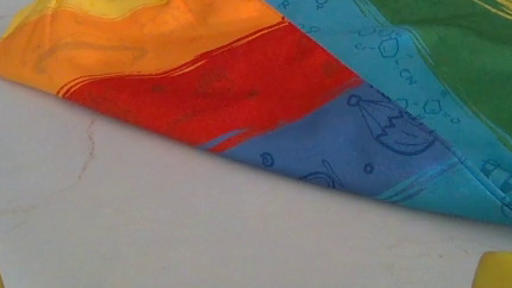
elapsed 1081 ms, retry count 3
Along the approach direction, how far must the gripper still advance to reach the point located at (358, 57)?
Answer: 131 millimetres
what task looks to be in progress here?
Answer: It looks like some kind of cloth handling, maybe folding or picking it up, though one frame doesn't confirm it.
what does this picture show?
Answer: A brightly colored piece of fabric with science-style doodles lies on a whitish surface, with bits of yellow at the lower corners.
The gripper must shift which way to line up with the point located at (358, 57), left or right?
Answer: Right
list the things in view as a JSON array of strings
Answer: ["multicolored printed fabric", "white surface", "yellow gripper tips"]
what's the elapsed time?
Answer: The elapsed time is 1081 ms.
